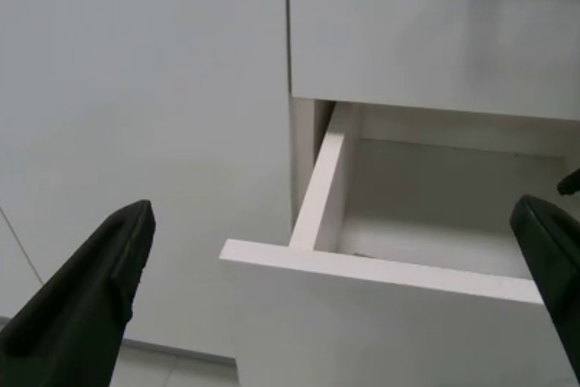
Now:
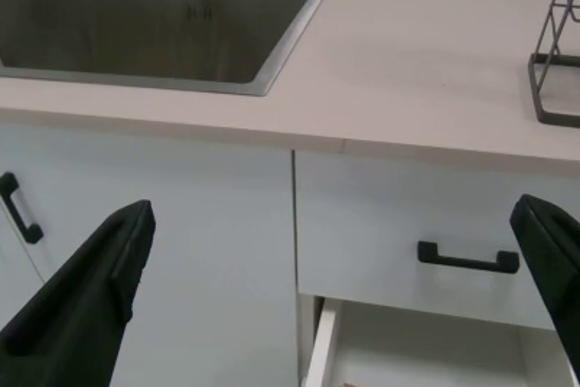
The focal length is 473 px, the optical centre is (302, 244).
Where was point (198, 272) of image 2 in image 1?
[150, 70]
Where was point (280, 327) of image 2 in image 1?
[267, 161]
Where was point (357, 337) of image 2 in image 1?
[370, 206]
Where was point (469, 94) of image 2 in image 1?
out of view
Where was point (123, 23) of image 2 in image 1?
out of view
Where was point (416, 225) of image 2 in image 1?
out of view
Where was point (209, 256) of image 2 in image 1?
[164, 35]
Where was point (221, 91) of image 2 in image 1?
out of view
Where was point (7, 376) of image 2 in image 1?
on the gripper
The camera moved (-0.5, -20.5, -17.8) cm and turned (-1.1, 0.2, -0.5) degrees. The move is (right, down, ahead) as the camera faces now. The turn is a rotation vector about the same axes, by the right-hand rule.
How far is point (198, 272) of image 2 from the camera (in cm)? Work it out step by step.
Match in image 1: (150, 70)
Lens distortion: small
With the camera's turn undone = (150, 70) rotated by (1.1, -0.2, 0.5) degrees = (149, 58)
Disparity in y = 58 - 272 = -214 px
Pixels from centre = 58 - 244 = -186 px
Depth = (focal length × move down - pixels from centre × move ahead) / disparity = (473 × (-20.5) - (-186) × (-17.8)) / (-214) = (-9696.5 - 3310.8) / (-214) = -13007.3 / (-214) = 60.8 cm
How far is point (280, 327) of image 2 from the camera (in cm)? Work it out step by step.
Match in image 1: (267, 161)
Lens distortion: small
With the camera's turn undone = (267, 161) rotated by (1.1, -0.2, 0.5) degrees = (266, 151)
Disparity in y = 151 - 327 = -176 px
Pixels from centre = 151 - 244 = -93 px
Depth = (focal length × move down - pixels from centre × move ahead) / disparity = (473 × (-20.5) - (-93) × (-17.8)) / (-176) = (-9696.5 - 1655.4) / (-176) = -11351.9 / (-176) = 64.5 cm
